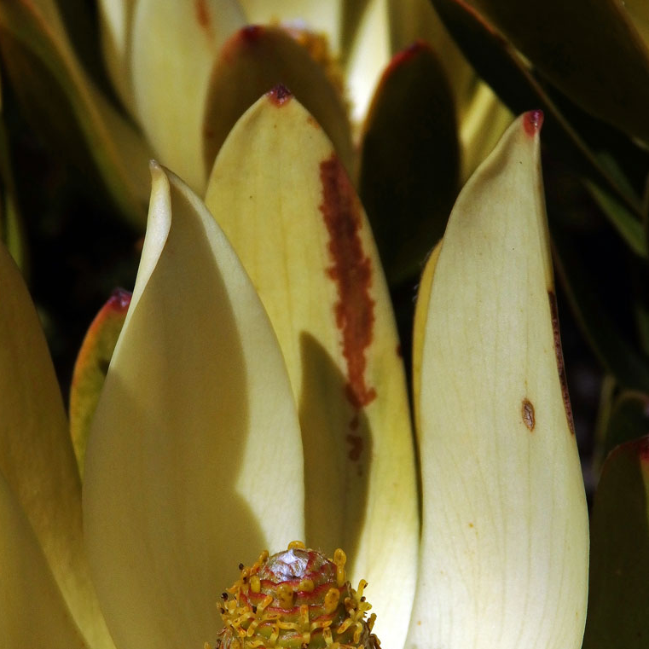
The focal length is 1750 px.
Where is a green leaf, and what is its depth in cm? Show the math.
Position in the image: (409, 159)
Endpoints: (397, 282), (418, 43)
Apparent size = √((418 − 397)² + (282 − 43)²) = 240 px
True size ≈ 2.5 cm
Depth = focal length × true size / apparent size = 1750 × 2.5 / 240 = 18.2 cm
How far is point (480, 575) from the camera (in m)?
0.156
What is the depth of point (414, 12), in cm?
20.8
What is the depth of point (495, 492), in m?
0.153
